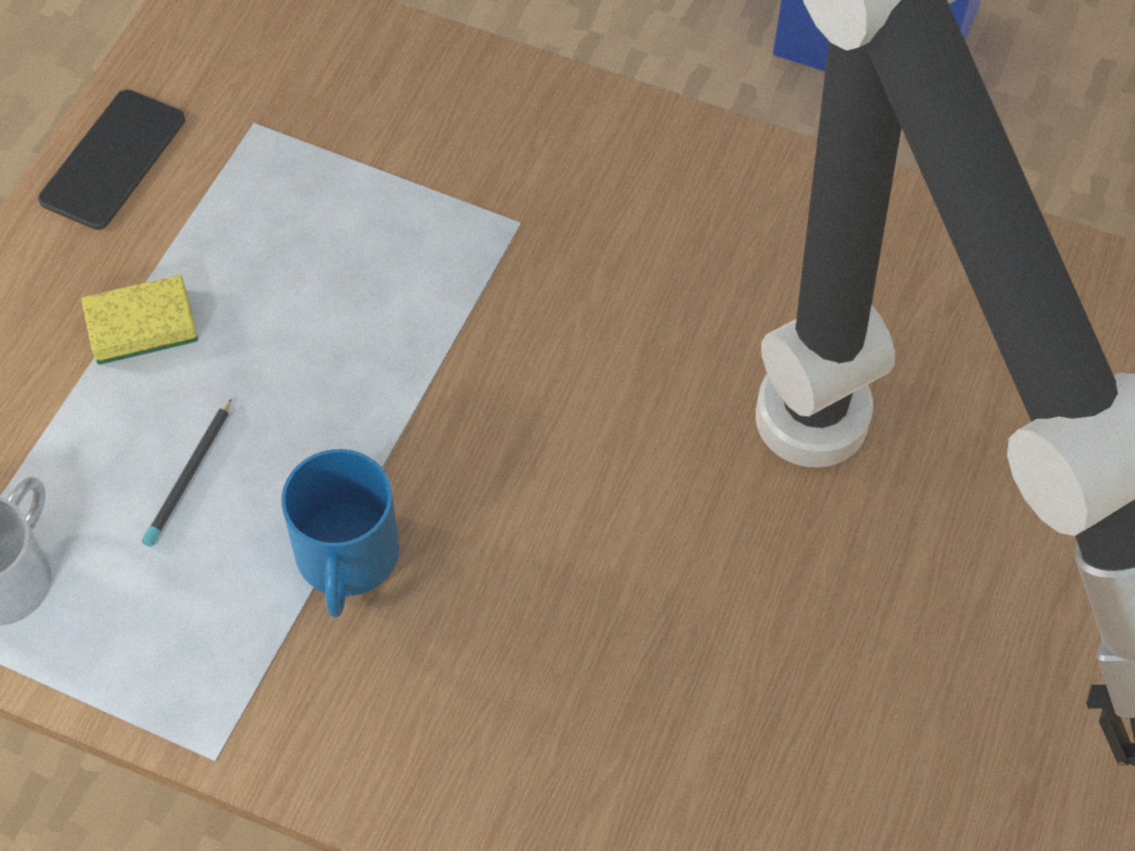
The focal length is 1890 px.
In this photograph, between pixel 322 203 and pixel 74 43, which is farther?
pixel 74 43

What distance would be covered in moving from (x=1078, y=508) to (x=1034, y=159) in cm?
177.9

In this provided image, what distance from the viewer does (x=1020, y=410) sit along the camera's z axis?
1612mm

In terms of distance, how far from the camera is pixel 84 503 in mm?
1555

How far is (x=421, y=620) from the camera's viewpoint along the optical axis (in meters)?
1.51

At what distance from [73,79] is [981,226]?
79.75 inches

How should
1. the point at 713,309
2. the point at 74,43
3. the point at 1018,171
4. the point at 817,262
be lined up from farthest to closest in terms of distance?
the point at 74,43 > the point at 713,309 > the point at 817,262 > the point at 1018,171

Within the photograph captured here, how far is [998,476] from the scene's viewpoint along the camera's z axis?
5.184ft

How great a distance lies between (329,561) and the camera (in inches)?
56.82

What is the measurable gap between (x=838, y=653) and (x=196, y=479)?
0.54 meters

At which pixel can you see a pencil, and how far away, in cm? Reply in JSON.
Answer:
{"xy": [185, 476], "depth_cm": 155.7}

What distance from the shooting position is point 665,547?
1543 millimetres

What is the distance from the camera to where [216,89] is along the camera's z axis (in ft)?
5.83

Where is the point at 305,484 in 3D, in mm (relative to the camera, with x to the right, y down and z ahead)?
(-207, 47, 1498)

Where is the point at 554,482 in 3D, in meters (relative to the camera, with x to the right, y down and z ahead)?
(-0.011, 0.048, 1.572)

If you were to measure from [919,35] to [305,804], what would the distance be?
0.72 m

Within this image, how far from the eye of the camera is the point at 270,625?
4.929ft

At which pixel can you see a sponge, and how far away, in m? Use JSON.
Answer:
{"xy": [139, 320], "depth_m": 1.614}

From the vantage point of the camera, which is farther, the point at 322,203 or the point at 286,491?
the point at 322,203
